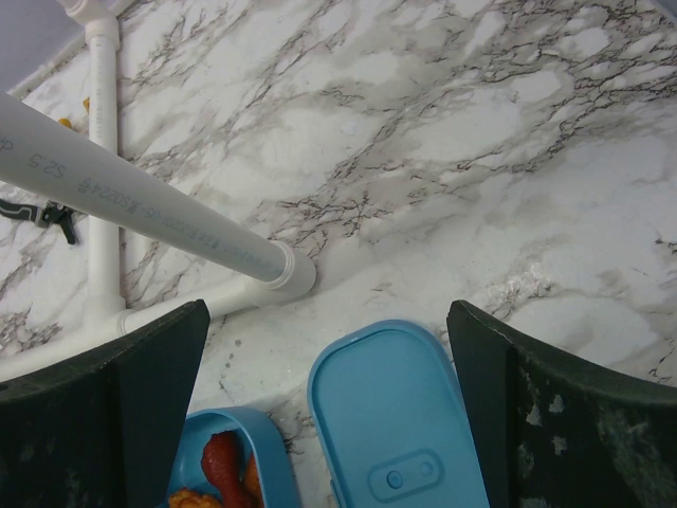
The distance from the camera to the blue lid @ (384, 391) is 0.271m.
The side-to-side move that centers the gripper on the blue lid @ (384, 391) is 0.034m to the right.
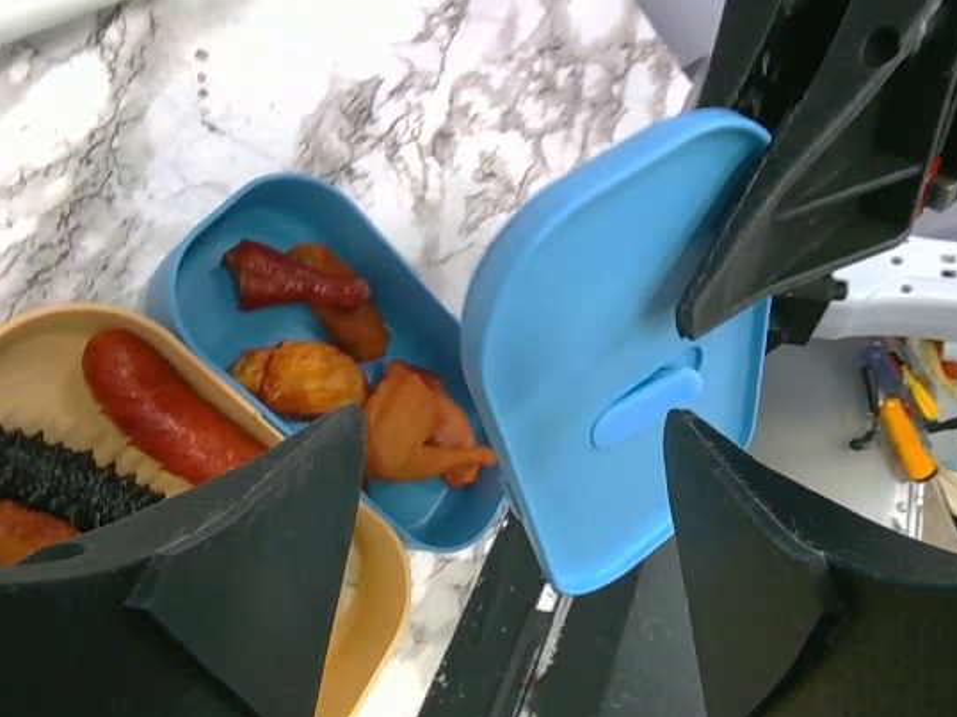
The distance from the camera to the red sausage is 0.254m.
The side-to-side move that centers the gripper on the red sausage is 0.141m to the left.
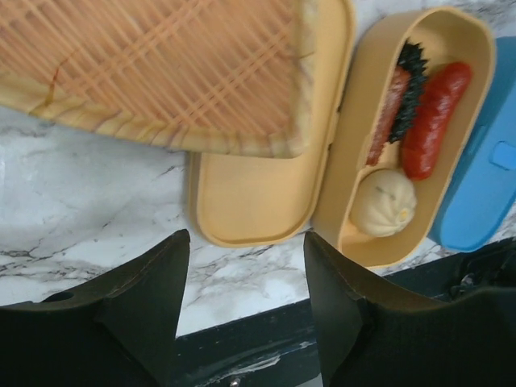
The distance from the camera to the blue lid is 0.279m.
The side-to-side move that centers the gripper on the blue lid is 0.204m to the right.
